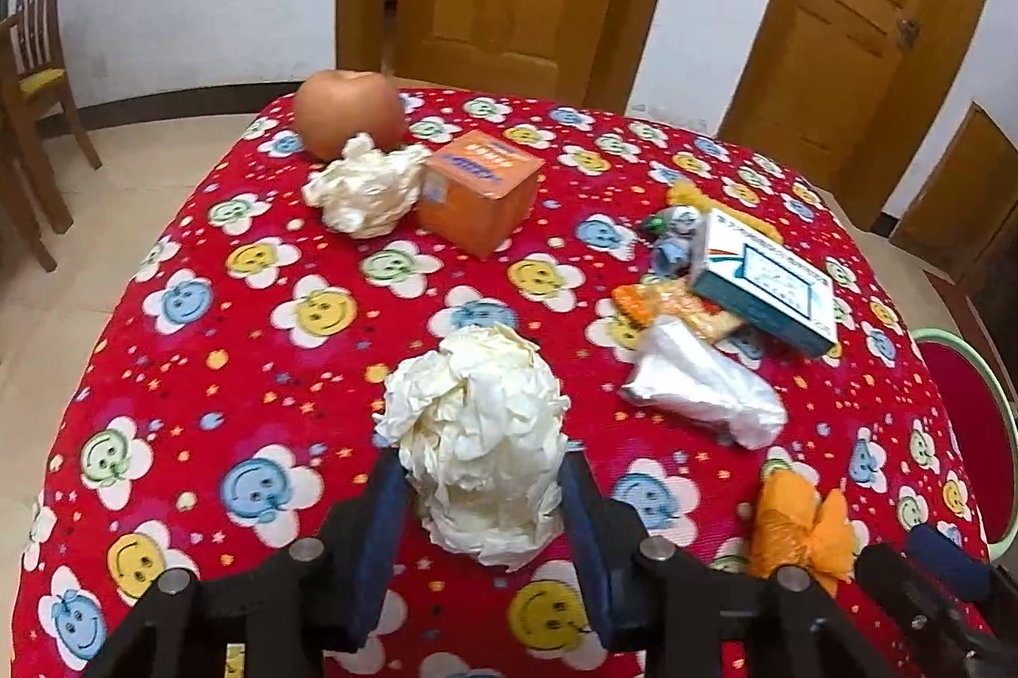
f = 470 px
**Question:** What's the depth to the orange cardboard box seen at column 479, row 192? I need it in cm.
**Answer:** I'd estimate 20.3 cm.

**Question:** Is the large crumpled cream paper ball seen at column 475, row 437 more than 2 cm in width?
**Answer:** yes

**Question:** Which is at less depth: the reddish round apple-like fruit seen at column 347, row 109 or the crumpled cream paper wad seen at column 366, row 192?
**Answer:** The crumpled cream paper wad is the nearer one.

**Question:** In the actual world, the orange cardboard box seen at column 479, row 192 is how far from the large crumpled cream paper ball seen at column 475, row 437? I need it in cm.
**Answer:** Around 13.4 cm, point to point.

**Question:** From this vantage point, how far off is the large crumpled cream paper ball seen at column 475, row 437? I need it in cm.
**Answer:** Close to 10.3 cm.

